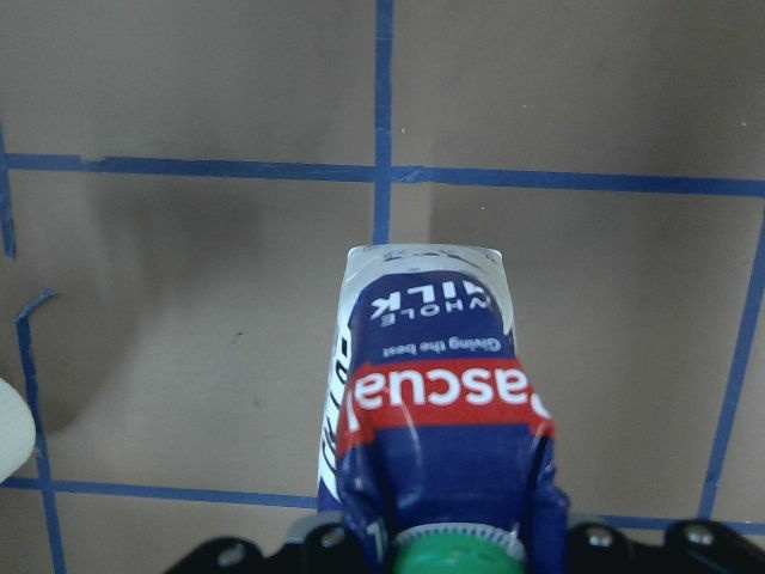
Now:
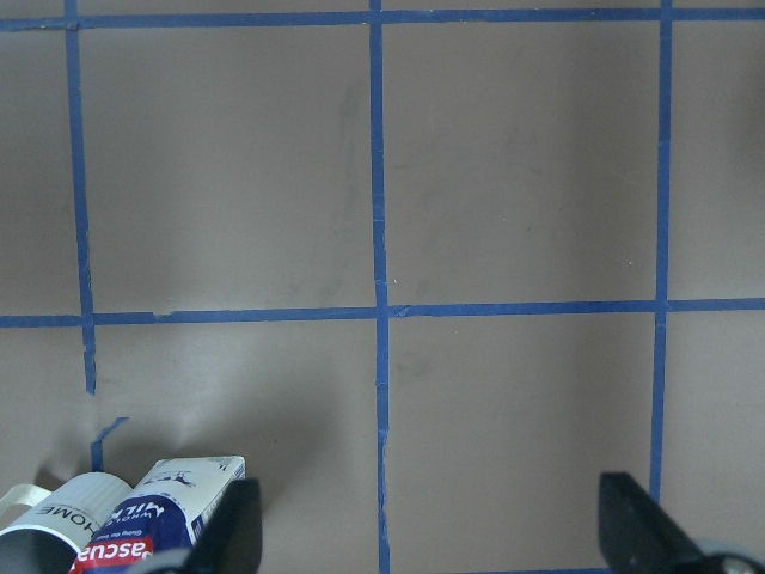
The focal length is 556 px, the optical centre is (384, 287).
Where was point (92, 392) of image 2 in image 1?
[12, 255]
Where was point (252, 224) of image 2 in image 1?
[207, 36]
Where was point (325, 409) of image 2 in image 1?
[303, 298]
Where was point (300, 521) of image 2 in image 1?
[269, 431]
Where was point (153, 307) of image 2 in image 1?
[79, 151]
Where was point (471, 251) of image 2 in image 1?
[514, 93]
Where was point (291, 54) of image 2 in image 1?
out of view
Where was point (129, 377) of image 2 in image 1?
[55, 240]
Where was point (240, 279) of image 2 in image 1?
[192, 116]
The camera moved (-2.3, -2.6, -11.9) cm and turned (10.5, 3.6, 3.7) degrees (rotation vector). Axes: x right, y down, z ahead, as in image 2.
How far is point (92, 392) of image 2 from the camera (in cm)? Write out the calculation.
Match in image 1: (12, 255)
Lens distortion: small
Corrected for the turn = (12, 255) rotated by (-10.5, -3.6, -3.7) degrees = (-43, 385)
Disparity in x = -43 - 92 = -135 px
Pixels from centre = -43 - 384 = -427 px
Depth = (focal length * move right - pixels from centre * move ahead) / disparity = (556 * (-2.3) - (-427) * (-11.9)) / (-135) = (-1278.8 - 5081.3) / (-135) = -6360.1 / (-135) = 47.1 cm
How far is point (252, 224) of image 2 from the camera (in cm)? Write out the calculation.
Match in image 1: (207, 36)
Lens distortion: small
Corrected for the turn = (207, 36) rotated by (-10.5, -3.6, -3.7) degrees = (168, 159)
Disparity in x = 168 - 252 = -84 px
Pixels from centre = 168 - 384 = -216 px
Depth = (focal length * move right - pixels from centre * move ahead) / disparity = (556 * (-2.3) - (-216) * (-11.9)) / (-84) = (-1278.8 - 2570.4) / (-84) = -3849.2 / (-84) = 45.8 cm
